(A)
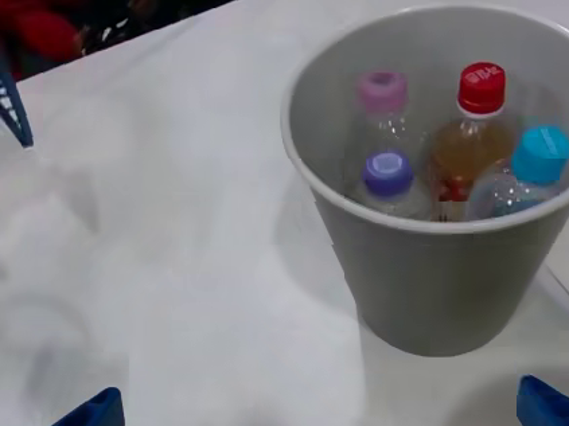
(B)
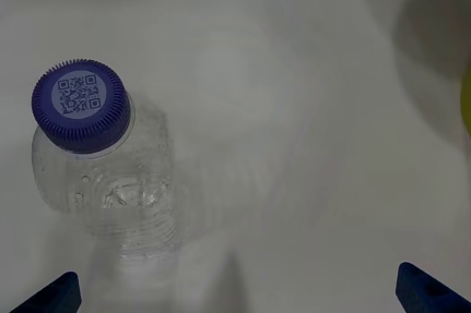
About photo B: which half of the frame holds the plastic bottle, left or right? left
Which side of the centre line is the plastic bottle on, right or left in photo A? right
